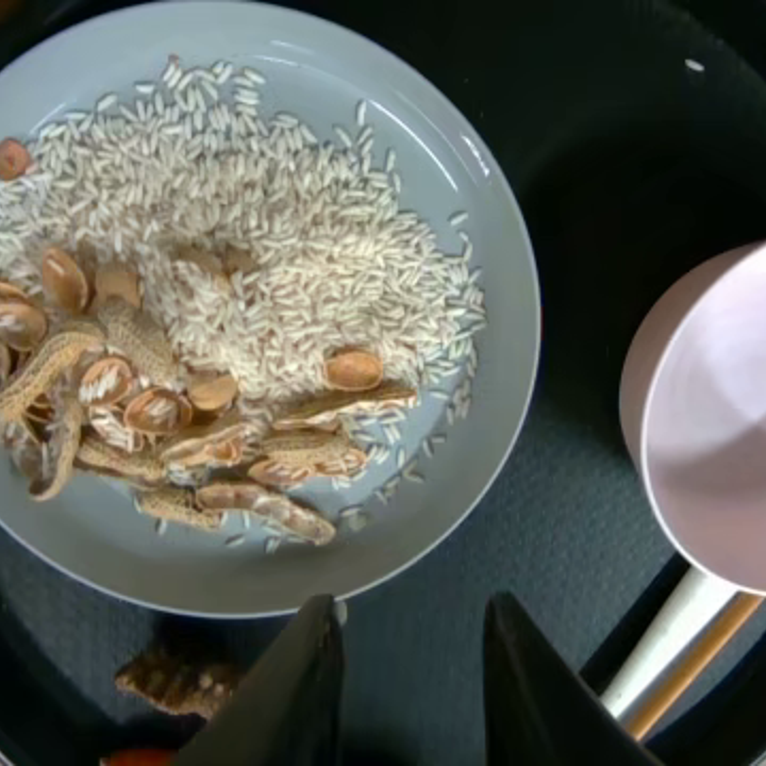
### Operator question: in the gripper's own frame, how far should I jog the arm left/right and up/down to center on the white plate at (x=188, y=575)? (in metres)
Left 0.078 m, down 0.090 m.

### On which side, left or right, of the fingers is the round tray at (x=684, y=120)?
Right.

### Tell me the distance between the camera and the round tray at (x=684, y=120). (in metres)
About 0.226 m.

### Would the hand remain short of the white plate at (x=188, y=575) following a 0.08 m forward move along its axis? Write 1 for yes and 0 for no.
1

